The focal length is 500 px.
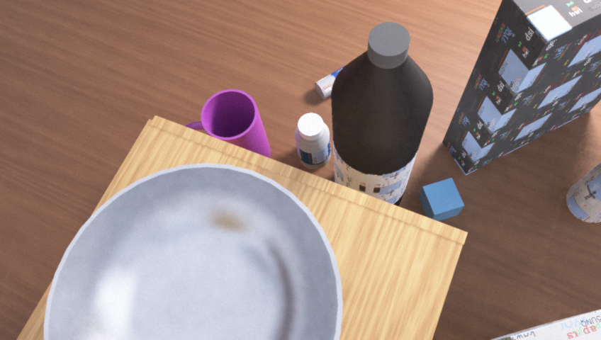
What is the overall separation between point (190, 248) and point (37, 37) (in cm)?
58.3

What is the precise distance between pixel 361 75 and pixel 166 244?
201mm

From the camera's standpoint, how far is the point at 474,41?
0.718 meters

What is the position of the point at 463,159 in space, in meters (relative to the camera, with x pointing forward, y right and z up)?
(0.624, 0.205, 0.013)

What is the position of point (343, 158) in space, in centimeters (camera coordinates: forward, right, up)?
(48.9, 4.2, 1.2)

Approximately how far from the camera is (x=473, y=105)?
0.537 m

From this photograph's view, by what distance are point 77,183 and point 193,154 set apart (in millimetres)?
335

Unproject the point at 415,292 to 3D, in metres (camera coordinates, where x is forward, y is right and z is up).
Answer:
(0.368, 0.085, -0.091)

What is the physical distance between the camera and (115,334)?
357 millimetres

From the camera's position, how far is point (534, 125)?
1.924 ft

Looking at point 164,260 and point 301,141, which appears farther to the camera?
point 301,141

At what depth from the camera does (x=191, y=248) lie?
0.388 m

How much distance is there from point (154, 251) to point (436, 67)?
49.2 centimetres

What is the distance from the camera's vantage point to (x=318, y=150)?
0.610 m

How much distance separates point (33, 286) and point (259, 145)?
340 mm

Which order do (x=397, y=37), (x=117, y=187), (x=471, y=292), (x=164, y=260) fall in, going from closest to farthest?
(x=397, y=37) < (x=164, y=260) < (x=117, y=187) < (x=471, y=292)

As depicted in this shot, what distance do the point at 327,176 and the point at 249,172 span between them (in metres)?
0.318

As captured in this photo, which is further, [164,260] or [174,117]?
[174,117]

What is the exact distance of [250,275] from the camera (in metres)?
0.379

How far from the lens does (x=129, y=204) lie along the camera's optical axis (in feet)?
1.181

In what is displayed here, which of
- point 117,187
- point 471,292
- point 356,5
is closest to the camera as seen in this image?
point 117,187

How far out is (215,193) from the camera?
37.4cm

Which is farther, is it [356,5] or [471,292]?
[356,5]
